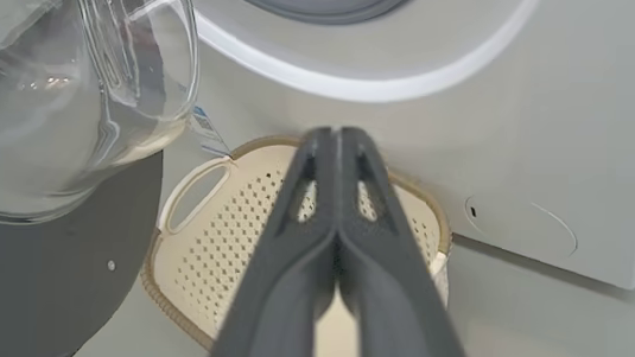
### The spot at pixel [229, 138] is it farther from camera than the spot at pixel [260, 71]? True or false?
True.

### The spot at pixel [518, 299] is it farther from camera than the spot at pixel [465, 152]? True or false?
True.

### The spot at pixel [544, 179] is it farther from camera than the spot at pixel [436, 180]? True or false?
False.

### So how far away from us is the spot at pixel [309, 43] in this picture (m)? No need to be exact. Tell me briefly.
Approximately 0.54 metres.

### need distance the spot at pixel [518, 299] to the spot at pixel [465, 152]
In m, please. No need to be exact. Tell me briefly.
Approximately 0.19 metres.

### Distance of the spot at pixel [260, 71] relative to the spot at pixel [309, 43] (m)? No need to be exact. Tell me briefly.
Best guess: 0.07 metres.

